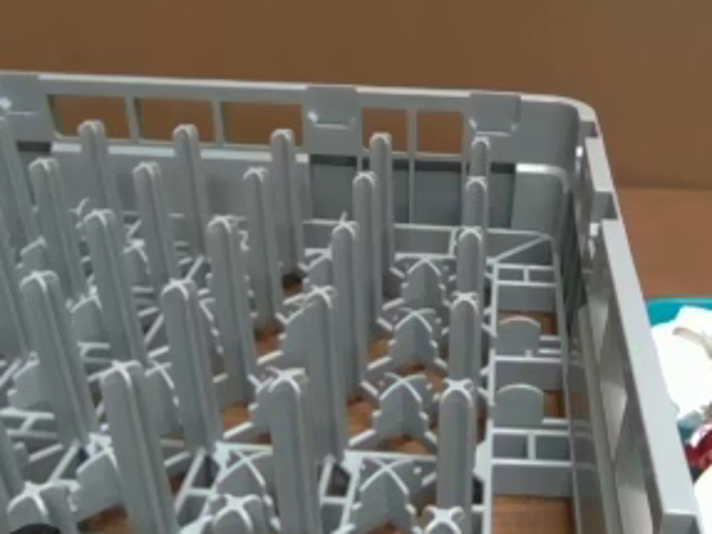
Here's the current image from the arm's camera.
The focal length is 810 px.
Which is closer to where the photo was taken from, the spot at pixel 638,244 or the spot at pixel 162,38?
Answer: The spot at pixel 638,244, I think.
Compute the norm of the vector from the spot at pixel 638,244 to the spot at pixel 564,110.
Answer: My estimate is 12.0 centimeters.
what is distance of the spot at pixel 683,214 to the camera
Answer: I'd say 54.3 centimeters.
How much more depth does the spot at pixel 658,135 have than the spot at pixel 88,393?
Answer: The gap is 22.1 centimeters.
What's the depth of the spot at pixel 564,110 in this frame?
Answer: It's about 44.2 centimeters away.
Tell me how far it is between the spot at pixel 197,396 and the spot at pixel 658,135.
Answer: Estimated: 40.2 centimeters.
How far off is the spot at pixel 197,396 from whoever took this picture?
Answer: The depth is 33.1 centimeters.
